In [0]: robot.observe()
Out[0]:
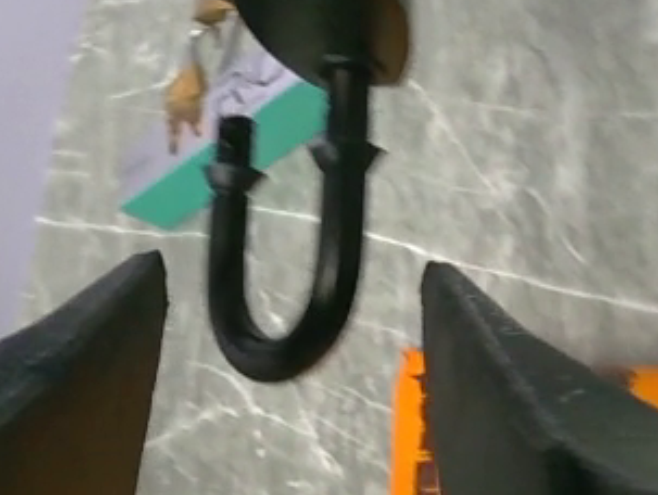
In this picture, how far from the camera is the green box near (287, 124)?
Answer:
approximately 47.9 centimetres
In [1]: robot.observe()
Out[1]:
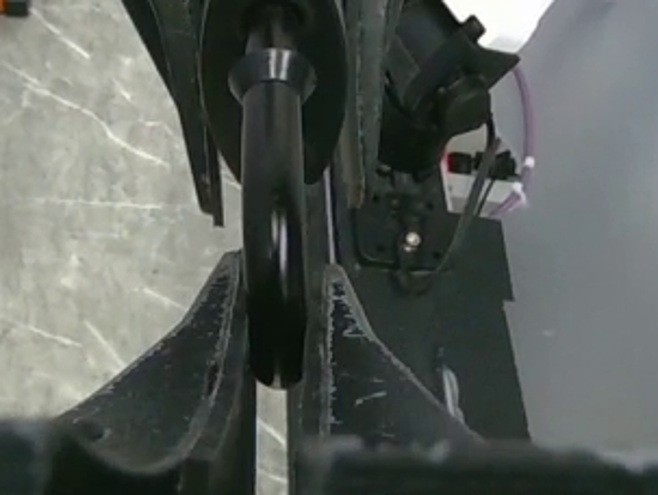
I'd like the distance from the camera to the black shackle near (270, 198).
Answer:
approximately 11.6 centimetres
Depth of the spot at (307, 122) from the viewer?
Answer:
approximately 14.3 centimetres
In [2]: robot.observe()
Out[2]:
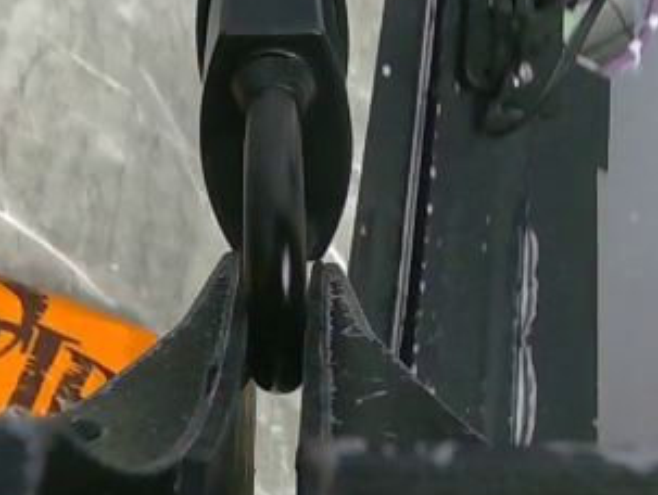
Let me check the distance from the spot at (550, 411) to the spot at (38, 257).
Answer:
approximately 26.1 centimetres
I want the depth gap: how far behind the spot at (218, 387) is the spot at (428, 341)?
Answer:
approximately 32.6 centimetres
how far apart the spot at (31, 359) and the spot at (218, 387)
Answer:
approximately 22.0 centimetres
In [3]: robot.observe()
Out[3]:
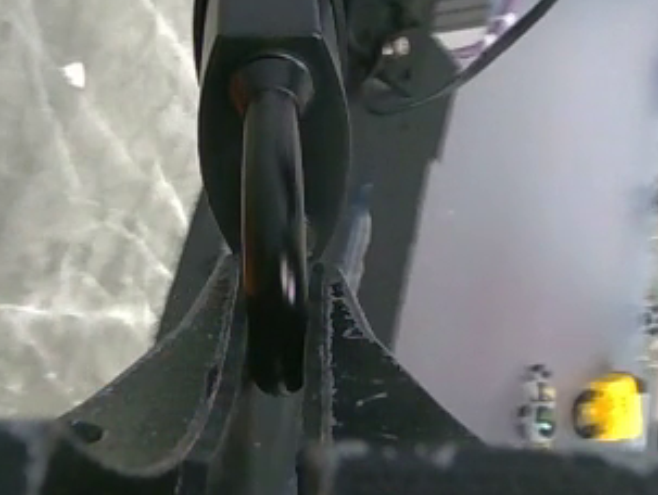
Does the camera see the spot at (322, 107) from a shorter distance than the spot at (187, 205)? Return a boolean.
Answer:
true
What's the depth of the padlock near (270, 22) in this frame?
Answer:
approximately 12.6 centimetres
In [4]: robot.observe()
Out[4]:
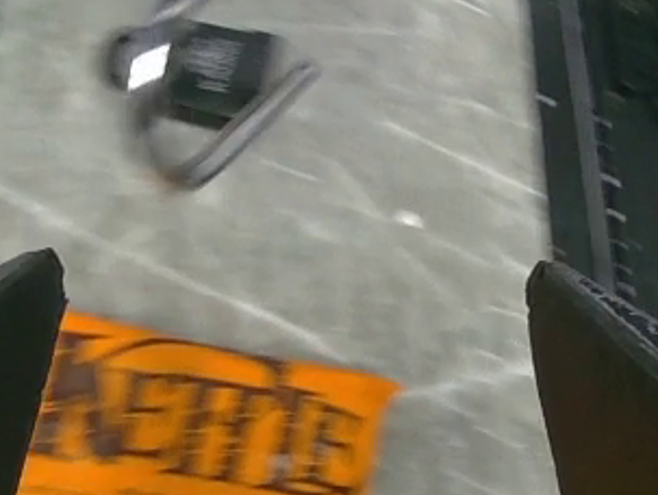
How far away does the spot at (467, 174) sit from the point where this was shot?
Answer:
approximately 45.0 centimetres
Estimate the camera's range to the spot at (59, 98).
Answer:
approximately 42.9 centimetres
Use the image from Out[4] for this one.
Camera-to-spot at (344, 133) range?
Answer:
approximately 44.8 centimetres
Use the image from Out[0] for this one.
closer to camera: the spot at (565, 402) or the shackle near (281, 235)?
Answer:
the spot at (565, 402)
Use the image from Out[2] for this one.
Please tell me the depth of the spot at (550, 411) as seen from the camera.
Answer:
approximately 43.8 centimetres
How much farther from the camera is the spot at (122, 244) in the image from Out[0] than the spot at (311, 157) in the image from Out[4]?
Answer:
18.8 centimetres
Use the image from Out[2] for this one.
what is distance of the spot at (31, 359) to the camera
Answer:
approximately 29.0 centimetres
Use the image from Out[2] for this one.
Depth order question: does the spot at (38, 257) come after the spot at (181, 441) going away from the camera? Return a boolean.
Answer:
true
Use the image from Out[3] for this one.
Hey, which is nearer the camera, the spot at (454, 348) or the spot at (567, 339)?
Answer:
the spot at (454, 348)
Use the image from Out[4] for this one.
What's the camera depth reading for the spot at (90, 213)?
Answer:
approximately 40.9 centimetres
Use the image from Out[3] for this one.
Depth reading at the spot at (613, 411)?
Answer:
approximately 65.3 centimetres
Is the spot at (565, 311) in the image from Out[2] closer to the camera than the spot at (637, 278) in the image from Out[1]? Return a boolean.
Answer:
true
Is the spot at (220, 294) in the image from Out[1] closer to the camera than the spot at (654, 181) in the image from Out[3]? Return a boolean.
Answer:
true
